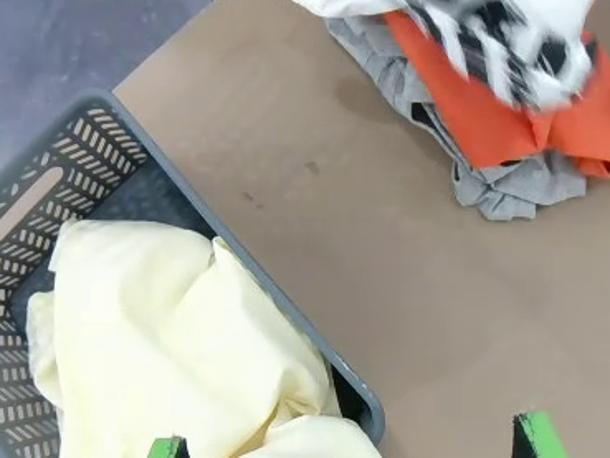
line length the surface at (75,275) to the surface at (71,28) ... 1406 mm
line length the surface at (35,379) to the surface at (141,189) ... 184 mm
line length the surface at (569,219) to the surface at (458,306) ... 118 mm
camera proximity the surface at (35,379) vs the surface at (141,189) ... The surface at (35,379)
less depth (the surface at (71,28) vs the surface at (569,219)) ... The surface at (569,219)
